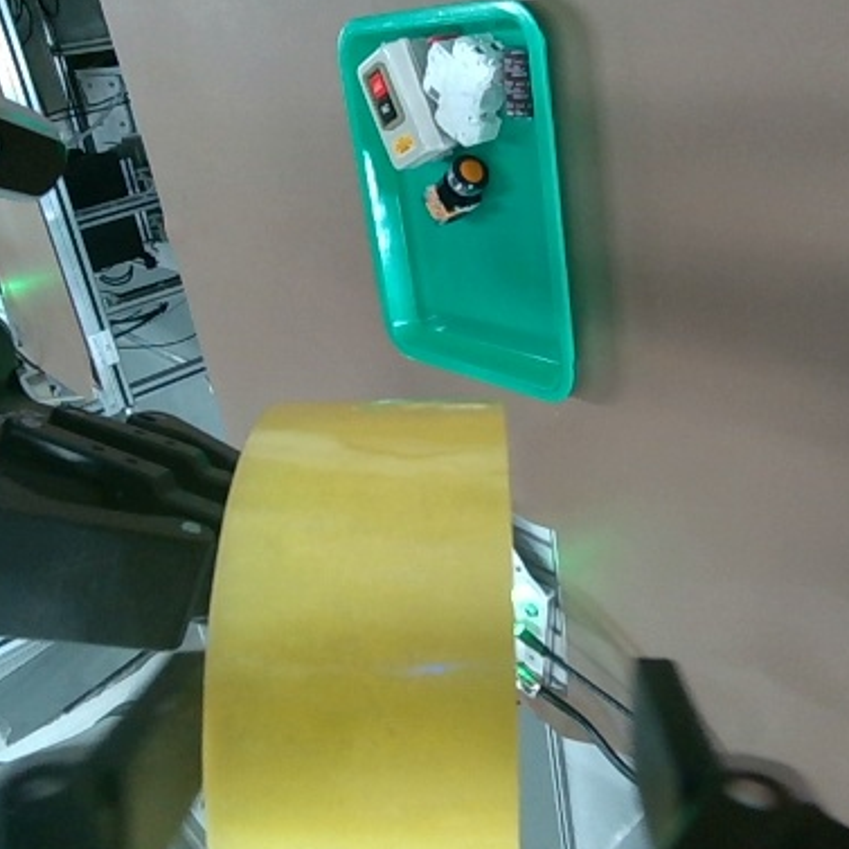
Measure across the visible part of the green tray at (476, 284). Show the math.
Actual size: about 33.3 cm
Edges: (437, 8), (477, 378)
Apparent size = sqrt((477 - 437)^2 + (378 - 8)^2) = 372 px
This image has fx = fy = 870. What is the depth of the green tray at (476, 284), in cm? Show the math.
Distance from the camera = focal length * actual size / apparent size = 870 * 33.3 / 372 = 77.9 cm
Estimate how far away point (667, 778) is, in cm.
12.0
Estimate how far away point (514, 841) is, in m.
0.128
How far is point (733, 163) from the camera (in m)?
0.592
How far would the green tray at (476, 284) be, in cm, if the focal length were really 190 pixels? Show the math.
Distance from the camera = focal length * actual size / apparent size = 190 * 33.3 / 372 = 17.0 cm
